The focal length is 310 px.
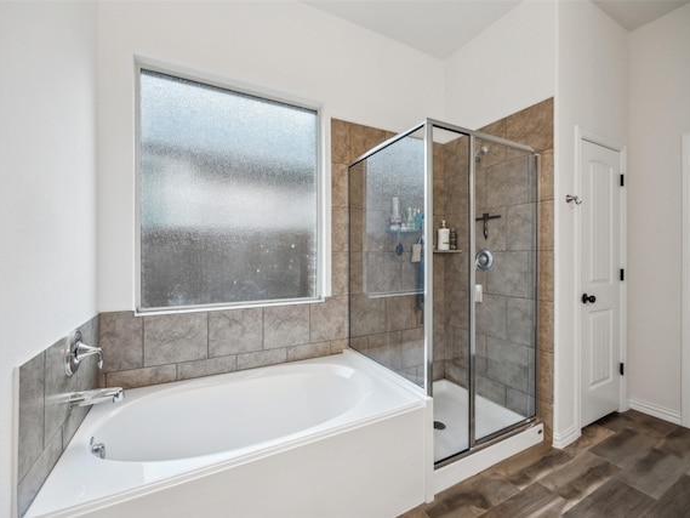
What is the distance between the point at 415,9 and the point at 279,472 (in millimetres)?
2901

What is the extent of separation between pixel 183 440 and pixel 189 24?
2336 mm

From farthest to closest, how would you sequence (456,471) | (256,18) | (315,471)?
(256,18) → (456,471) → (315,471)

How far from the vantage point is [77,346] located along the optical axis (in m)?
1.26

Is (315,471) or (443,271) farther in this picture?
(443,271)

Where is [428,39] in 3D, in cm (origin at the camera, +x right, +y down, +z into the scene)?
(68, -179, 251)

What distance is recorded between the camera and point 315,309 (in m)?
2.18

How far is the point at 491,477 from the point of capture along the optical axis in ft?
5.57

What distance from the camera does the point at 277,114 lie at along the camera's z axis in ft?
7.06

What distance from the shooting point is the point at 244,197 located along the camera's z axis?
2.02m

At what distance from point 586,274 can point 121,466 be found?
2756mm

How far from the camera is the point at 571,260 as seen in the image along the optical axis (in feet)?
6.75

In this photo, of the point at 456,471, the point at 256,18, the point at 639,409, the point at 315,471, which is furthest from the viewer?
the point at 639,409

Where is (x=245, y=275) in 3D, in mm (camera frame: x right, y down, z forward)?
(-649, 111, 2023)

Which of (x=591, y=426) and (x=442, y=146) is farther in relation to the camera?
(x=591, y=426)

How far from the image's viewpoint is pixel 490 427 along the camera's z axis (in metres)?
1.89

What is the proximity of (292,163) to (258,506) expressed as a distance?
1.91 meters

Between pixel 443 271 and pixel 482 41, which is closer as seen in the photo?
pixel 443 271

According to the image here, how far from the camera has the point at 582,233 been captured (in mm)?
2125

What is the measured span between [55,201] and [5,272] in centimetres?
41

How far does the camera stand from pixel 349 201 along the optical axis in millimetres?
2291

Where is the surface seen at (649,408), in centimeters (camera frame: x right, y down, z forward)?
(231, 113, 234)

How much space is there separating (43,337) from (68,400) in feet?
1.17
